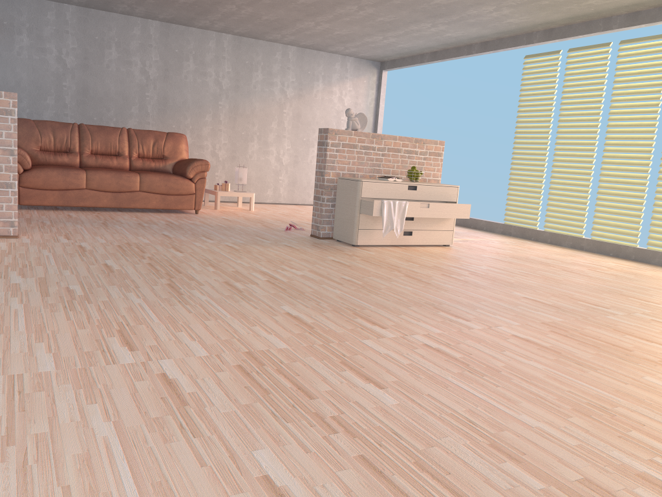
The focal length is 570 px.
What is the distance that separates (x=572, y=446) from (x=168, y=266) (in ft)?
8.98

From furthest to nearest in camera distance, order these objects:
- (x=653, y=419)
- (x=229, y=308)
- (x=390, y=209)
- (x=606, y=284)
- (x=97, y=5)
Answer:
(x=97, y=5)
(x=390, y=209)
(x=606, y=284)
(x=229, y=308)
(x=653, y=419)

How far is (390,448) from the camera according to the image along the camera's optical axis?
1.55m

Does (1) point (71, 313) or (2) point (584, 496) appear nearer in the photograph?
(2) point (584, 496)

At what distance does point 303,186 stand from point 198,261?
5.61 meters

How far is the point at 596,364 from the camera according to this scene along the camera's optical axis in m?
2.40

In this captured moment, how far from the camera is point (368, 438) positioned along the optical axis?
1.59 metres

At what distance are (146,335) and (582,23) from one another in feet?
19.7

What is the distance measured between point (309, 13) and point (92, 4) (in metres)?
2.82

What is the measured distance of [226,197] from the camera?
8.81m

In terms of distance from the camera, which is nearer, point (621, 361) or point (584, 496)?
point (584, 496)

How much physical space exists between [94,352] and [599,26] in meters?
6.14

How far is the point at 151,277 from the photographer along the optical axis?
11.0ft

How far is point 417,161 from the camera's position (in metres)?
5.94

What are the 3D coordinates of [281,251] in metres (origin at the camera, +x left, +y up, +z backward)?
(0.40, -0.02, -4.64)

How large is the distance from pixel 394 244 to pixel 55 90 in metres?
5.07

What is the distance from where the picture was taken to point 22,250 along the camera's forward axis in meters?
3.85

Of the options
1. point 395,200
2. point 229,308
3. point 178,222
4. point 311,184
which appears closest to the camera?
point 229,308

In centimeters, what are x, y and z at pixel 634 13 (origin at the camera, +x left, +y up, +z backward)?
(-306, 237, -577)

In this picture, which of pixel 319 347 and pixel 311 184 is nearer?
pixel 319 347

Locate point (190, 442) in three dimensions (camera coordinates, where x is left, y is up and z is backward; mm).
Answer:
(366, -504, -1492)

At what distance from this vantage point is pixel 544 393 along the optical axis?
203 cm

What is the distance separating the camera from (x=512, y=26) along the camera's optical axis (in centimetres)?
672
